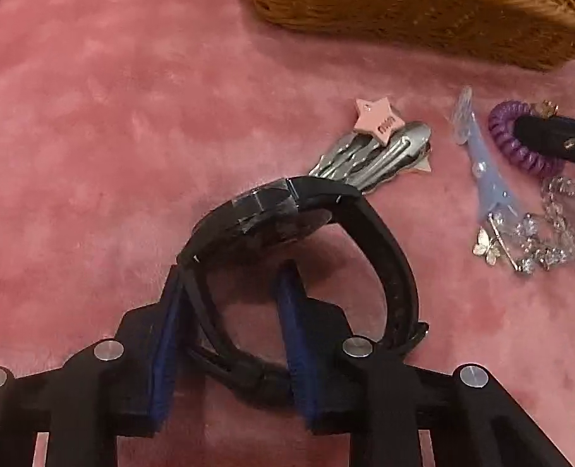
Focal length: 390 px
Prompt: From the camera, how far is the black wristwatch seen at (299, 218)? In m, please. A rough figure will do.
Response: 0.11

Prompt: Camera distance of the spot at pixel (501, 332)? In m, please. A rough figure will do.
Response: 0.13

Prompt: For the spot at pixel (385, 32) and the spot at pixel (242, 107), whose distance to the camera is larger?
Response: spot at pixel (385, 32)

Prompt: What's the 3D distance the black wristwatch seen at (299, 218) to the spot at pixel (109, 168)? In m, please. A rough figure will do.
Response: 0.07

